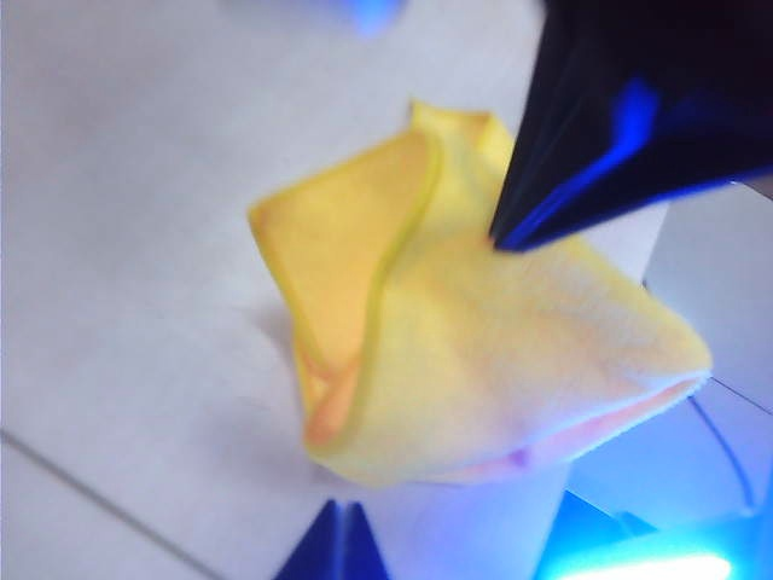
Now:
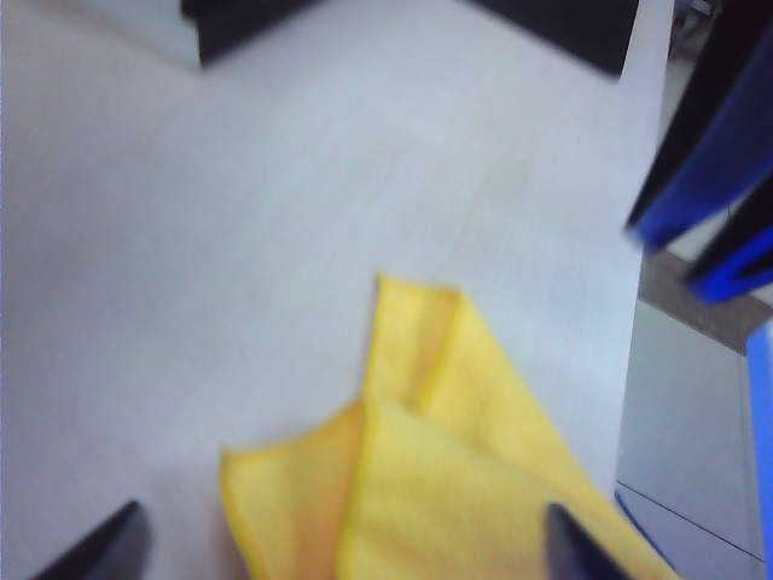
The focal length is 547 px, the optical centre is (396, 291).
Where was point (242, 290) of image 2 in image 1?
[286, 107]
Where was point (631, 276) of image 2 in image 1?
hidden
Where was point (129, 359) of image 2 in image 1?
[186, 160]
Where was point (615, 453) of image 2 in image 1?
[637, 279]
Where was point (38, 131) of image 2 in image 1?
out of view
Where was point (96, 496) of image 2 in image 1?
[161, 265]
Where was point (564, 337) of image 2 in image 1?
hidden
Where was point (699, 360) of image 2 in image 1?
out of view
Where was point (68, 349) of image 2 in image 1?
[134, 148]
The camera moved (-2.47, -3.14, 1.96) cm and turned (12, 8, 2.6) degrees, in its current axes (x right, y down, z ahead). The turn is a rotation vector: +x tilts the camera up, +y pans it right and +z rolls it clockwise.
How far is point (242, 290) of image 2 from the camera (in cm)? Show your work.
Match in image 1: (286, 107)
Lens distortion: small
Without the rotation = (286, 107) rotated by (-12, -8, -2.6) degrees = (205, 230)
Disparity in y = 230 − 290 = -60 px
Pixels from centre = 230 − 291 = -61 px
Depth = (focal length × move down − pixels from centre × move ahead) ÷ disparity = (547 × (-3.14) − (-61) × 1.96) ÷ (-60) = (-1717.58 − (-119.56)) ÷ (-60) = -1598.02 ÷ (-60) = 26.6 cm
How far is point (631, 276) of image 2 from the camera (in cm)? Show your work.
Match in image 1: hidden, so can't triangulate
Estimated depth ≈ 37.7 cm
